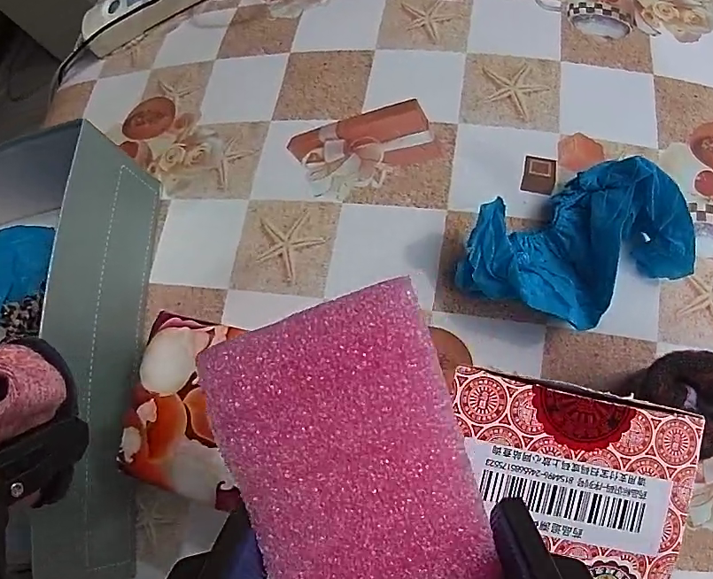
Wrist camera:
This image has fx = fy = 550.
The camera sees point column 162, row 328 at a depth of 28.6 cm.
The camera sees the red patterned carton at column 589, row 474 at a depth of 13.6 cm.
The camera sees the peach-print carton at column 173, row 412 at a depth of 26.6 cm.
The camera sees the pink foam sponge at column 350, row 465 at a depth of 10.2 cm.
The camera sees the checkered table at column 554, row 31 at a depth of 35.1 cm.
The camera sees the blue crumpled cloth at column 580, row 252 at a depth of 29.2 cm.
